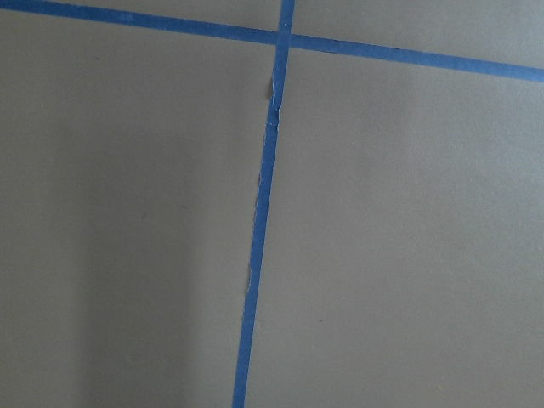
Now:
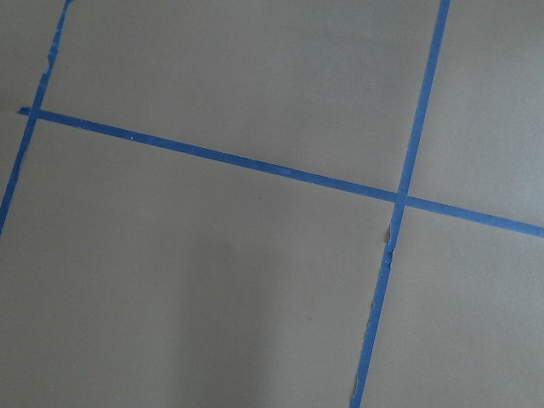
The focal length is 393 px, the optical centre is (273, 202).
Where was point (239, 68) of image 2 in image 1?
out of view
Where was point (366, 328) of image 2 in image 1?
[256, 209]
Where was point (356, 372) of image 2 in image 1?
[249, 262]
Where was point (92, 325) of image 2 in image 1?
out of view
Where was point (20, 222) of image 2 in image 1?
out of view
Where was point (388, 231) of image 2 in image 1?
[270, 84]
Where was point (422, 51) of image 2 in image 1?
out of view
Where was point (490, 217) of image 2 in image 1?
[396, 51]
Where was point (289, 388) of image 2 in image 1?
[171, 291]
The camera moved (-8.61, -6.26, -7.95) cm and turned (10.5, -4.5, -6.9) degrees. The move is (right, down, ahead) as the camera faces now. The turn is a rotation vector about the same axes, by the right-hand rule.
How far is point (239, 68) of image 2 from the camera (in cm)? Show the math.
Match in image 1: out of view, so can't triangulate
Depth ~ 42.0 cm
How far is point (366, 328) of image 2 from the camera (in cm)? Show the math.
Match in image 1: (256, 209)
Lens distortion: small
Without the rotation = (256, 209) rotated by (-10.5, 4.5, 6.9) degrees = (282, 282)
Shift in x = 282 - 366 = -84 px
Pixels from centre = 282 - 273 = 9 px
Depth = (focal length * move right - pixels from centre * move ahead) / shift = (393 * (-8.61) - 9 * (-7.95)) / (-84) = (-3383.73 - (-71.55)) / (-84) = -3312.18 / (-84) = 39.4 cm
